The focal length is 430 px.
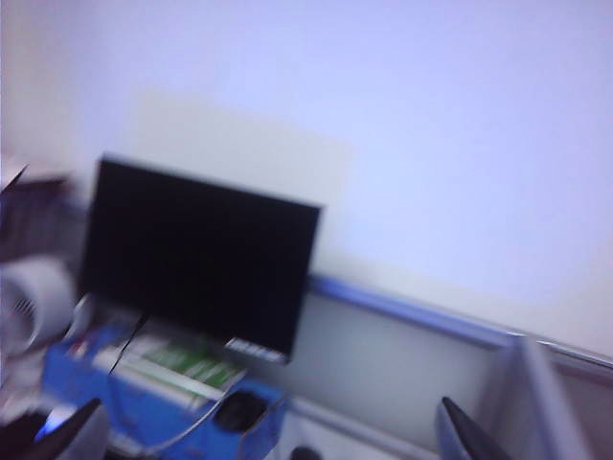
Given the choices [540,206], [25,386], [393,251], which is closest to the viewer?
[540,206]

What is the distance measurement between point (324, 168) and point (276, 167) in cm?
11.0

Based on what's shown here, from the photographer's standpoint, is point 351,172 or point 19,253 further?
point 19,253

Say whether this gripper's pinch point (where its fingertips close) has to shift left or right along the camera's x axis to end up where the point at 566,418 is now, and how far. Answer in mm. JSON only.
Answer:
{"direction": "right", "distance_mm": 289}

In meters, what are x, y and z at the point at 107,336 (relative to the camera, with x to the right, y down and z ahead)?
(-0.468, 0.248, 1.003)

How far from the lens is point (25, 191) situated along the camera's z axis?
1.100 m

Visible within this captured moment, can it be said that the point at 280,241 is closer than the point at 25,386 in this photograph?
Yes

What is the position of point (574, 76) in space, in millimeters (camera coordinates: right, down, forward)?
(447, -260, 745)

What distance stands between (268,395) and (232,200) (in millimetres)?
413

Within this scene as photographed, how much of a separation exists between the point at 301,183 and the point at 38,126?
76.5 cm

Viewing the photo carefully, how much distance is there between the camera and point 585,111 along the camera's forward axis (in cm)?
74.6

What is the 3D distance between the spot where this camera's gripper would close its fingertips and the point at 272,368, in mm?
939

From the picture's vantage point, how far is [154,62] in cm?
102.6

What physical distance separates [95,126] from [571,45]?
105.3 cm

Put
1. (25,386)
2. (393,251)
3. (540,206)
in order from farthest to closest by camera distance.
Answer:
(25,386) > (393,251) > (540,206)

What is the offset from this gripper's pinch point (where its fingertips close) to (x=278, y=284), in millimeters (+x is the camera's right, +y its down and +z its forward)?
(-58, 73, 764)

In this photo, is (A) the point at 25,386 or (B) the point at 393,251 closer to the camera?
(B) the point at 393,251

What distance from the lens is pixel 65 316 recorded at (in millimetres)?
1043

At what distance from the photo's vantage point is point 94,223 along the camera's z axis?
0.999 meters

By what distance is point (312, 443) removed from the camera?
0.937 meters

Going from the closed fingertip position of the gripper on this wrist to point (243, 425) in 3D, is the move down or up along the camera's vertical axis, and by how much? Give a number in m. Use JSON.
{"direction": "down", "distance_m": 0.318}

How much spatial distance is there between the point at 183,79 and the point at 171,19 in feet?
0.445

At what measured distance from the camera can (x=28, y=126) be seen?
46.52 inches

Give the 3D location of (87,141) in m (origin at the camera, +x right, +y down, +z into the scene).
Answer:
(-0.573, -0.223, 1.118)

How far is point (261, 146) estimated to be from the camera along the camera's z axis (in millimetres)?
958

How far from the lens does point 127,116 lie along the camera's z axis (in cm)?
106.9

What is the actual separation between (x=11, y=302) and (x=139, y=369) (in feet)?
1.224
